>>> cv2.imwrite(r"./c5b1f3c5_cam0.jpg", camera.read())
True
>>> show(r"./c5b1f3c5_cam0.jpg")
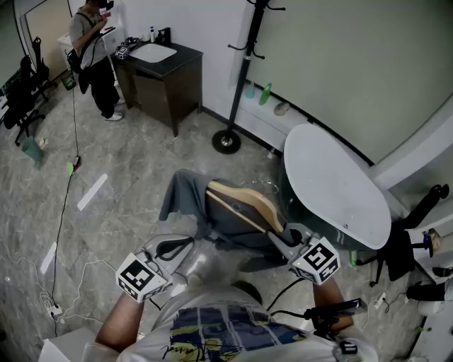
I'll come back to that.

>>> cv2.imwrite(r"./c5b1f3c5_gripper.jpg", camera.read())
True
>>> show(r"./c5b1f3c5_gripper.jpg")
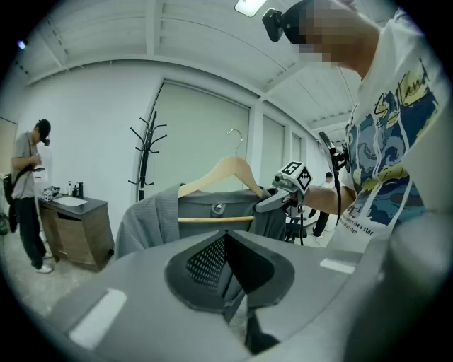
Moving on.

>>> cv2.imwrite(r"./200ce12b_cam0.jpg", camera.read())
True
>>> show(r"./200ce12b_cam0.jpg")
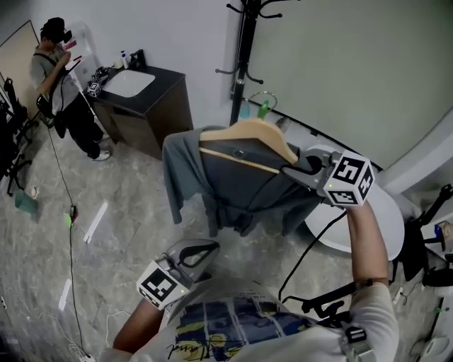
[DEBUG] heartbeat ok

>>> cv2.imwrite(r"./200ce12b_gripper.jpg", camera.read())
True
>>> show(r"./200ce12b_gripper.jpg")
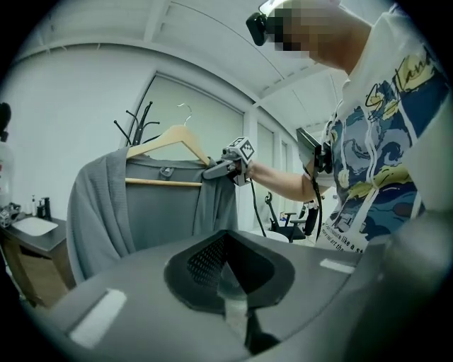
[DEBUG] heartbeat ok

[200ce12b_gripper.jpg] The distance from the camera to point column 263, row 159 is 6.7 ft.
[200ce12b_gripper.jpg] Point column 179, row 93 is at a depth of 3.6 ft.
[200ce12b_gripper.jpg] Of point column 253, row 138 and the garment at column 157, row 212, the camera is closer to the garment at column 157, row 212.
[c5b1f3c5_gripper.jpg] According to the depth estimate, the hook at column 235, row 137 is 5.4 ft from the camera.
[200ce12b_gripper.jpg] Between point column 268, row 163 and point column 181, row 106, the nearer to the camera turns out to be point column 181, row 106.
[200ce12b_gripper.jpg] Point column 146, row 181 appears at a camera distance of 0.7 ft.
